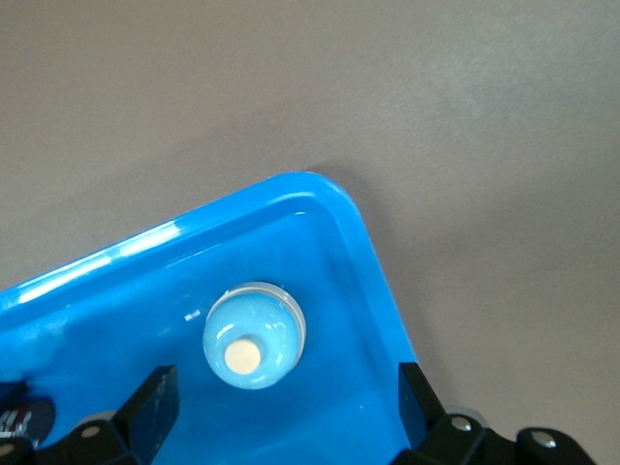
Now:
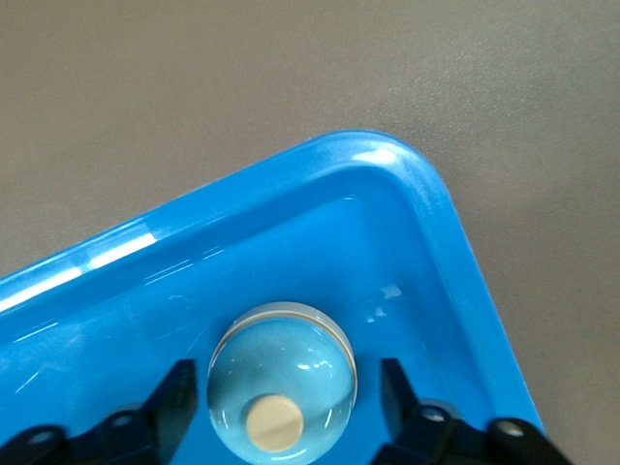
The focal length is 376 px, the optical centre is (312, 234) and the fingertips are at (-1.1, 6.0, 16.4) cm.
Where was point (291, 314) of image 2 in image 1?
[261, 290]
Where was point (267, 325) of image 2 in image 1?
[245, 297]
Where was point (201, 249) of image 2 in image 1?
[202, 244]
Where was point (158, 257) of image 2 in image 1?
[172, 249]
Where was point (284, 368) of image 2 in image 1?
[253, 325]
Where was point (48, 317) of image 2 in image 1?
[97, 287]
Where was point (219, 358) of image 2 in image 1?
[212, 317]
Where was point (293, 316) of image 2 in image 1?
[262, 291]
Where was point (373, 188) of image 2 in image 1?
[316, 208]
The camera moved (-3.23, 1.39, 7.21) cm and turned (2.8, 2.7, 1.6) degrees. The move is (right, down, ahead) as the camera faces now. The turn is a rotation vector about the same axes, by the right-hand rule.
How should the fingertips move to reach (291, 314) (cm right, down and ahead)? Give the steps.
Match in image 1: (261, 290)
Lens distortion: small
With the camera's turn undone = (261, 290) rotated by (-2.8, -2.7, -1.6) degrees = (244, 311)
Disparity in x = 244 - 291 = -47 px
Pixels from centre = 244 - 312 = -68 px
Depth = (focal length × move right - pixels from centre × move ahead) / disparity = (376 × (-3.23) - (-68) × 7.21) / (-47) = (-1214.48 - (-490.28)) / (-47) = -724.2 / (-47) = 15.4 cm
Right of the camera = (x - centre x) × depth / focal length = (291 - 312) × 15.4 / 376 = -0.9 cm
Down from the camera = (y - centre y) × depth / focal length = (314 - 234) × 15.4 / 376 = 3.3 cm
Offset = (right, down, depth) - fingertips = (-0.9, 3.3, 15.4) - (-1.1, 6.0, 16.4) = (0.2, -2.7, -1.0) cm
Would closing now pinch that exact spot? no
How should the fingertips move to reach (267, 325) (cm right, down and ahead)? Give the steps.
Match in image 1: (245, 297)
Lens distortion: small
With the camera's turn undone = (245, 297) rotated by (-2.8, -2.7, -1.6) degrees = (228, 319)
Disparity in x = 228 - 267 = -39 px
Pixels from centre = 228 - 312 = -84 px
Depth = (focal length × move right - pixels from centre × move ahead) / disparity = (376 × (-3.23) - (-84) × 7.21) / (-39) = (-1214.48 - (-605.64)) / (-39) = -608.84 / (-39) = 15.6 cm
Right of the camera = (x - centre x) × depth / focal length = (267 - 312) × 15.6 / 376 = -1.9 cm
Down from the camera = (y - centre y) × depth / focal length = (325 - 234) × 15.6 / 376 = 3.8 cm
Offset = (right, down, depth) - fingertips = (-1.9, 3.8, 15.6) - (-1.1, 6.0, 16.4) = (-0.8, -2.2, -0.8) cm
Would closing now pinch that exact spot? no
